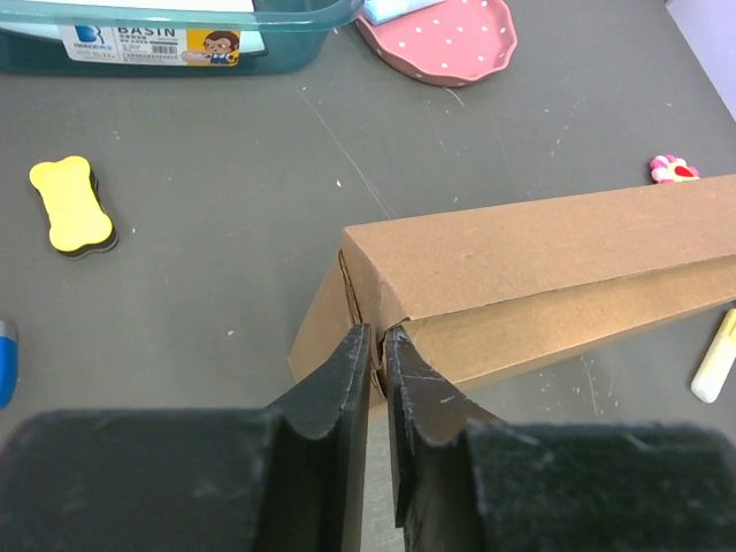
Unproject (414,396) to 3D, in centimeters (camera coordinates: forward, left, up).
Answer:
(8.7, -0.8, -2.3)

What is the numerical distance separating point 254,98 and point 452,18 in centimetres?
26.1

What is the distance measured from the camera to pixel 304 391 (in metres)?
0.090

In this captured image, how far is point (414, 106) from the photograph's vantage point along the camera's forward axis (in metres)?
0.457

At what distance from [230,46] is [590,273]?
1.084 ft

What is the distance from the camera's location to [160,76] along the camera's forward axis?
0.383 meters

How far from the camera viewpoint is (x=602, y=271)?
178 mm

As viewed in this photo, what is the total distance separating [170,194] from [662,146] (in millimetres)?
561

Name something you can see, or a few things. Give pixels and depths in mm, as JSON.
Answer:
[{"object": "yellow bone-shaped eraser", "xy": [71, 205], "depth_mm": 308}]

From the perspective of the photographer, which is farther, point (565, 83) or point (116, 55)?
point (565, 83)

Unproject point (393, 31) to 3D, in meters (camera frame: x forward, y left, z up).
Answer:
(0.475, -0.021, 0.261)

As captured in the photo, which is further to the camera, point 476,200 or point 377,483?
point 476,200

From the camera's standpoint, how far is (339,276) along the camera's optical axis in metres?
0.174

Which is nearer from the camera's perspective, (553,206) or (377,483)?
(553,206)

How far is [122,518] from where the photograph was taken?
0.030 metres

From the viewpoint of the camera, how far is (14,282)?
0.298 metres

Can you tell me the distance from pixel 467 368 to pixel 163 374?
0.226 m

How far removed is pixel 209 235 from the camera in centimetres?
34.8
